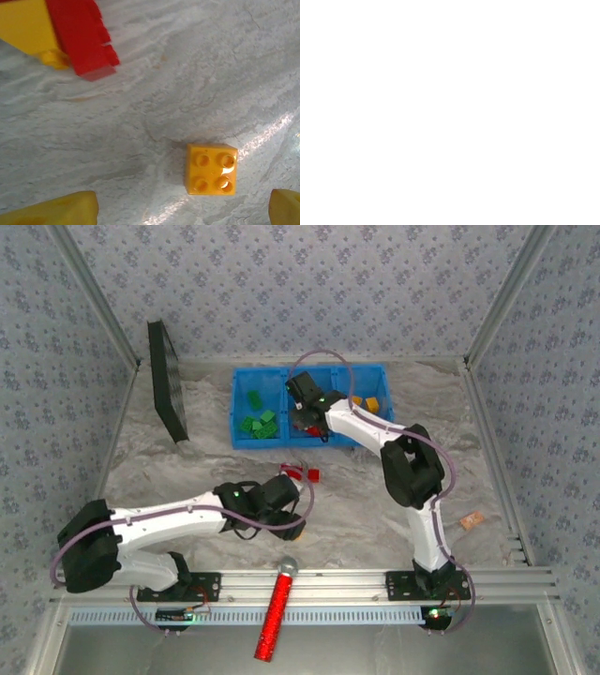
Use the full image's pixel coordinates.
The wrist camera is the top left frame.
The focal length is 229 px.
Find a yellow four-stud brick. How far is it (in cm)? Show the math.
Position in the image: (211, 168)
Edge pixels: (211, 194), (212, 144)
Size in pixels = sqrt((212 - 211)^2 + (194 - 144)^2) = 50 px
Real size ≈ 3.2 cm
Distance from the camera = focal length * real size / size in pixels = 229 * 3.2 / 50 = 14.7 cm
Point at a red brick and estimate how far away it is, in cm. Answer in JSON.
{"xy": [78, 25], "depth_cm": 12.4}
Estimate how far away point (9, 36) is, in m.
0.12
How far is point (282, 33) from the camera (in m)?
0.17
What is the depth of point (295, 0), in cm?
17.1
